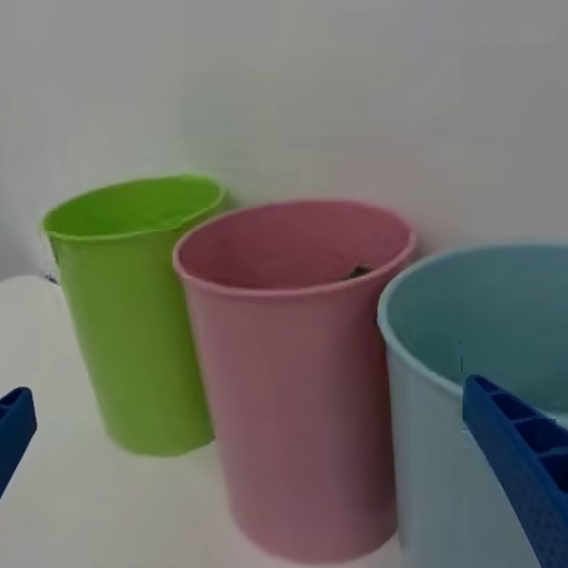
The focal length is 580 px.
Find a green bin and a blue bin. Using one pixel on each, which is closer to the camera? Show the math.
Green bin: pixel (136, 312), depth ≈ 48.0 cm
Blue bin: pixel (460, 510), depth ≈ 25.8 cm
Comparison: 25.8 < 48.0
Answer: blue bin
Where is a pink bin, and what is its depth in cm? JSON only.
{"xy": [297, 378], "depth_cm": 35.1}
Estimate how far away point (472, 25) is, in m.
0.350
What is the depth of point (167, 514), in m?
0.474
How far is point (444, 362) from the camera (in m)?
0.357
